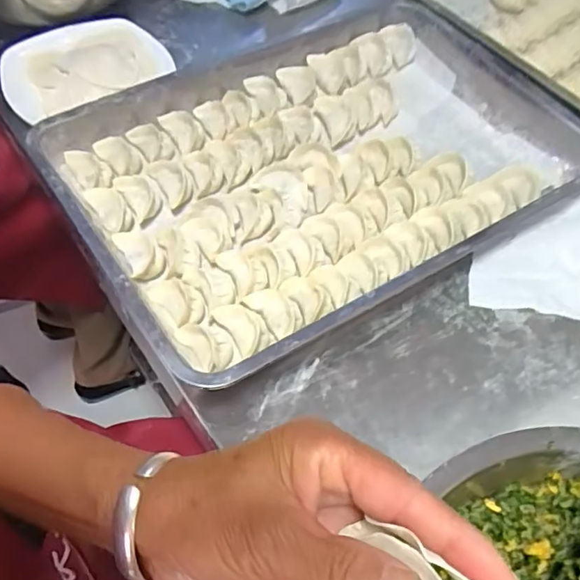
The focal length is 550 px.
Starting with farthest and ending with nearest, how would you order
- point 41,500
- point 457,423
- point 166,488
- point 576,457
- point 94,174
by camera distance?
point 94,174
point 457,423
point 576,457
point 41,500
point 166,488

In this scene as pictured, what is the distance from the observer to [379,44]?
0.74 m

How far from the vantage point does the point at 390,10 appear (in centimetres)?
75.9

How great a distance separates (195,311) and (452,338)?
9.19 inches

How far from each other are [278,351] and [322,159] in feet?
0.91

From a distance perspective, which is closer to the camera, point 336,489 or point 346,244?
point 336,489

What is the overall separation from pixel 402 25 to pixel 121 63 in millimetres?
345

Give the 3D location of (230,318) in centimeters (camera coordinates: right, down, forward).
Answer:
(-5.2, 2.8, 47.6)

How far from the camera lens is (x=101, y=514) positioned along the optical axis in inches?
8.27

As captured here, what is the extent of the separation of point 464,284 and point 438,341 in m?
0.08

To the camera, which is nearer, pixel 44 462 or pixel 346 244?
pixel 44 462

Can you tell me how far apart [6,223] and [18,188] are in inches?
1.87

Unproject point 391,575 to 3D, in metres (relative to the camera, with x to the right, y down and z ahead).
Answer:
(0.035, 0.100, 0.178)

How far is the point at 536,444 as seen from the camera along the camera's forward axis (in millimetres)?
354

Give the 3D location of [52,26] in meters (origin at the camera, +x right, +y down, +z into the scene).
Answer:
(-0.301, -0.322, 0.751)

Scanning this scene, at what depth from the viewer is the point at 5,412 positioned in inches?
9.66

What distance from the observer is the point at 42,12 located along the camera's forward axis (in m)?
0.73

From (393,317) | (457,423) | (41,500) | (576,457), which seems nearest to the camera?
(41,500)

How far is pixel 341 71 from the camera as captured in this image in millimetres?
724

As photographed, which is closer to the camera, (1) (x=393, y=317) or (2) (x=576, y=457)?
(2) (x=576, y=457)

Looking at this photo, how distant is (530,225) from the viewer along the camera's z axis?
57.7 cm

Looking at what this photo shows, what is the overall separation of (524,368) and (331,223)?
22.2 centimetres

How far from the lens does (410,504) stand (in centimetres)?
18.8
